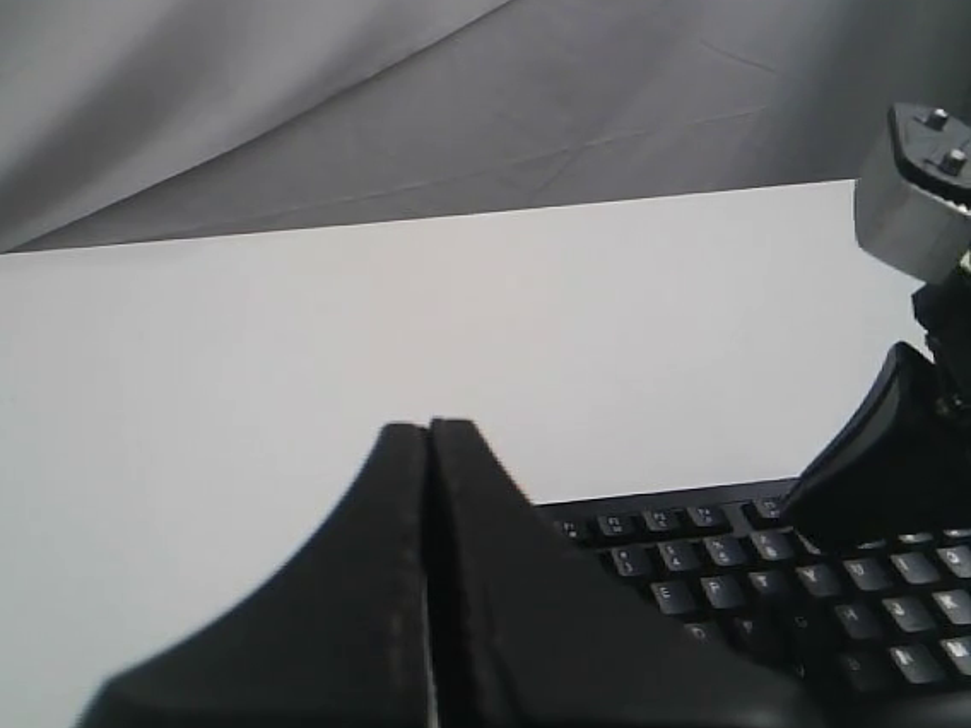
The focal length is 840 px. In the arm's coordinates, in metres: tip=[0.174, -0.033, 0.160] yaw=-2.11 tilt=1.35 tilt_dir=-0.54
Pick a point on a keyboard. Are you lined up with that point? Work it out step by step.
Keyboard: at (730, 578)
Going straight down, the gripper lands: below the picture
Offset right in the picture ≈ 0.114 m
Offset up in the picture ≈ 0.130 m
Picture right, in the arm's axes = (cos(yaw), sin(yaw)) = (cos(-2.11), sin(-2.11)) = (-0.513, -0.858)
Picture up, in the arm's axes = (-sin(yaw), cos(yaw)) = (0.858, -0.513)
Move = offset right × picture right + offset up × picture up = 0.114 × (-0.513, -0.858) + 0.130 × (0.858, -0.513) = (0.053, -0.165) m
New position = tip + move = (0.174, -0.033) + (0.053, -0.165) = (0.227, -0.198) m
Length of the move = √(0.053² + (-0.165)²) = 0.173 m
Lined up (within 0.02 m)? 0.173 ≥ 0.02, so no
